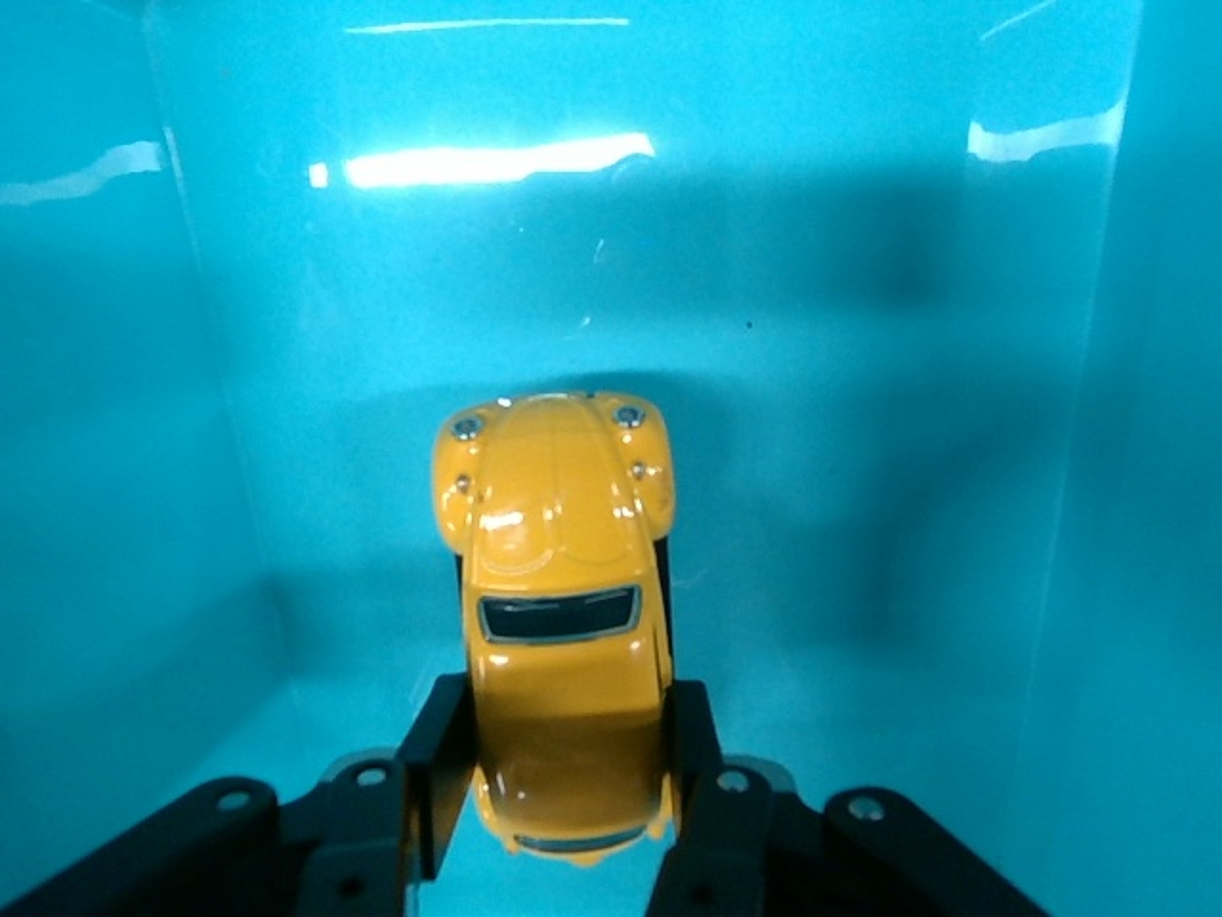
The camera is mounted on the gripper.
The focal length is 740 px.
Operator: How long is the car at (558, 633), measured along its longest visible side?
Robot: ~92mm
